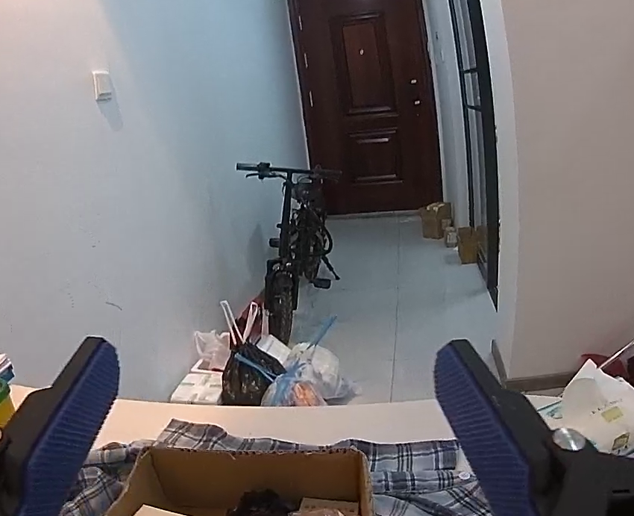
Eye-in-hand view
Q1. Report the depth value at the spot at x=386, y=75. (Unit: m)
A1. About 3.791m.

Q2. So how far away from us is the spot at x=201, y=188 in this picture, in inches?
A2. About 77.5in.

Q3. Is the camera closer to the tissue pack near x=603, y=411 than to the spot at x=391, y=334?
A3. Yes.

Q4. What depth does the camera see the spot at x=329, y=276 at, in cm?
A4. About 284.8cm.

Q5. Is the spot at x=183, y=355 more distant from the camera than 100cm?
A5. Yes.

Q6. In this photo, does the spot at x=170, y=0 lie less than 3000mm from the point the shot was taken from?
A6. Yes.

